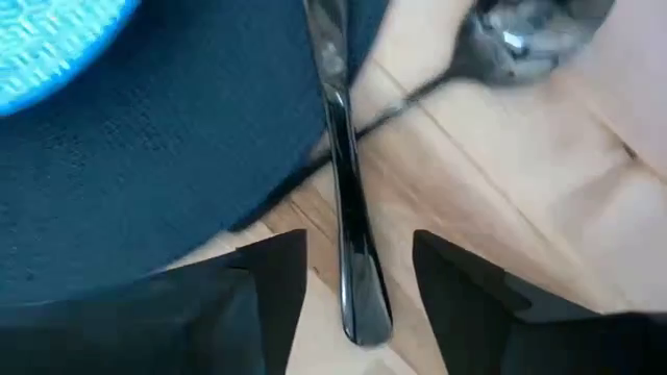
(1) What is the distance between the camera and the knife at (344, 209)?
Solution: Approximately 0.143 m.
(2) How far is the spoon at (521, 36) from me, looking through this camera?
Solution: Approximately 0.134 m.
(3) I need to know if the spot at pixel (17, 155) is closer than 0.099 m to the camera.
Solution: Nope.
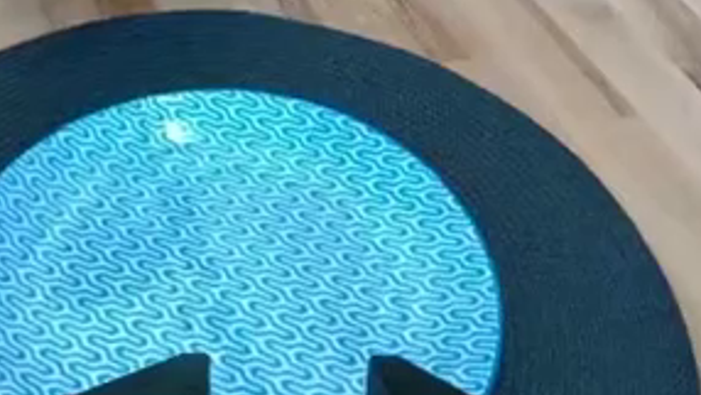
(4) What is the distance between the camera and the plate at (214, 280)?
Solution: Approximately 0.311 m.
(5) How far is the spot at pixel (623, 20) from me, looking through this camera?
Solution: Approximately 0.504 m.
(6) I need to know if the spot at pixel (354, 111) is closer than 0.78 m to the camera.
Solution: Yep.
